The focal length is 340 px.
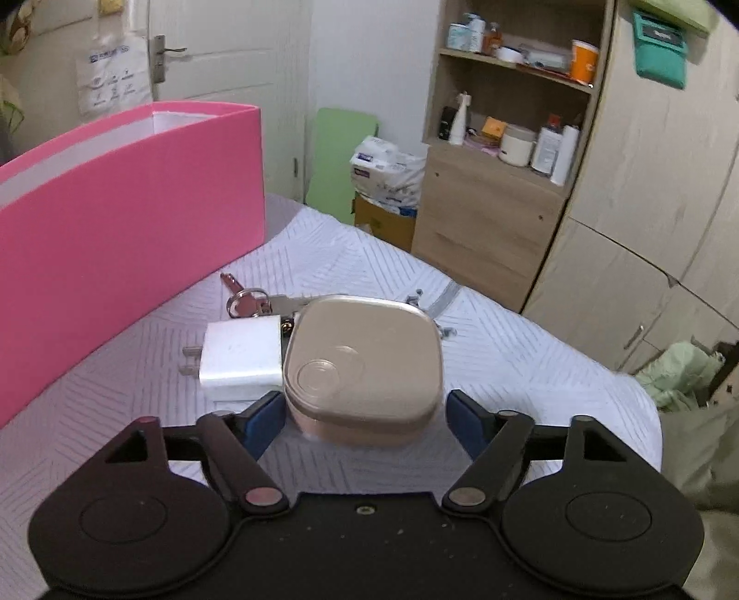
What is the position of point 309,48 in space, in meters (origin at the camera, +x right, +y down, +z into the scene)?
(-0.282, -1.318, 1.281)

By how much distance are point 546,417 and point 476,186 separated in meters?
0.90

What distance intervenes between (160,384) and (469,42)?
1087mm

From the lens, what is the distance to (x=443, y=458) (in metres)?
0.15

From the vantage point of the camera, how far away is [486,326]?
210 mm

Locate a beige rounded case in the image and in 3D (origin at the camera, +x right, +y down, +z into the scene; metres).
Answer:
(364, 357), at (-0.001, 0.017, 0.155)

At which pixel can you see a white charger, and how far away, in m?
[240, 357], 0.155 m

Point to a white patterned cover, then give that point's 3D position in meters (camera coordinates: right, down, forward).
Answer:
(485, 350), at (0.070, 0.018, 0.197)

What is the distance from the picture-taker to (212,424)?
8.4 cm

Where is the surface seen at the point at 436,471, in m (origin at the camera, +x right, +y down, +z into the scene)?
(0.031, 0.068, 0.142)

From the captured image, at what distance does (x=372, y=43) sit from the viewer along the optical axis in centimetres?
111.7

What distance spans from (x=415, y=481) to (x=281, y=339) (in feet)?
0.30

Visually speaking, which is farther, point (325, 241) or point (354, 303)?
point (325, 241)

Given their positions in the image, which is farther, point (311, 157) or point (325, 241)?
point (311, 157)

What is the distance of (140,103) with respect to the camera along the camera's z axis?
0.85m

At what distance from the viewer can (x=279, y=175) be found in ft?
5.22

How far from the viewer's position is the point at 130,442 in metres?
0.07

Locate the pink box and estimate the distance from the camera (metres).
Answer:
(115,240), 0.153 metres

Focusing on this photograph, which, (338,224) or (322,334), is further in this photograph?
(338,224)

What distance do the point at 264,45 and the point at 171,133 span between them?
1.50m

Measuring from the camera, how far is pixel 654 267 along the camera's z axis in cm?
65.0
